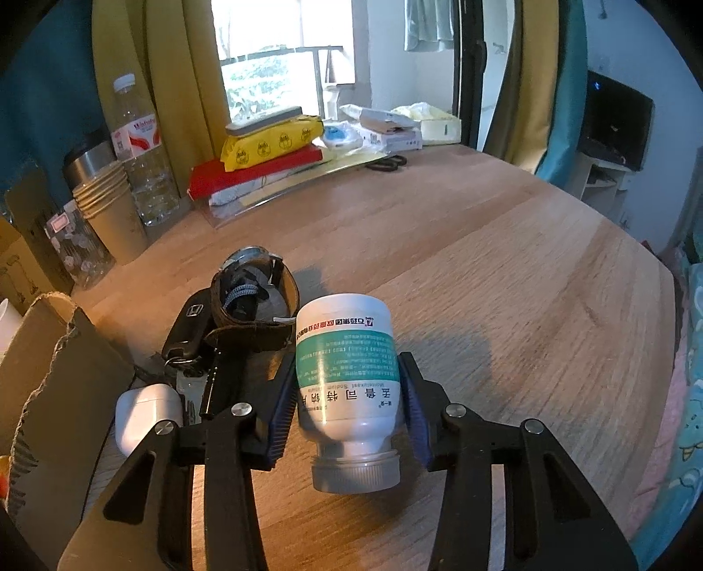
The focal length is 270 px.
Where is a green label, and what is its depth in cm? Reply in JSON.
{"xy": [347, 374], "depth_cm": 9.5}
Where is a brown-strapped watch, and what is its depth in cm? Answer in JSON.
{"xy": [255, 308], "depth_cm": 17.2}
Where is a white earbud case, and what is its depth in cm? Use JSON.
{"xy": [147, 411], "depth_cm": 10.7}
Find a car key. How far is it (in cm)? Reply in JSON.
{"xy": [187, 330], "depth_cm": 14.9}
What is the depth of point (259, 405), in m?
0.084
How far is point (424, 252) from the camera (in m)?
0.212
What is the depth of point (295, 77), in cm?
162.4
